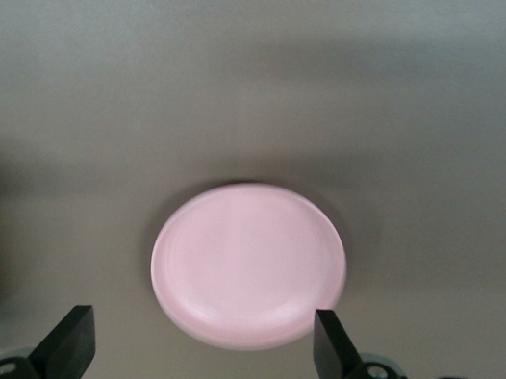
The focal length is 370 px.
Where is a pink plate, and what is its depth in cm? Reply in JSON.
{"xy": [249, 256], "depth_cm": 39.8}
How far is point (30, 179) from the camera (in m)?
0.36
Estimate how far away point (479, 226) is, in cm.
39.1
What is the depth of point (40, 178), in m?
0.36
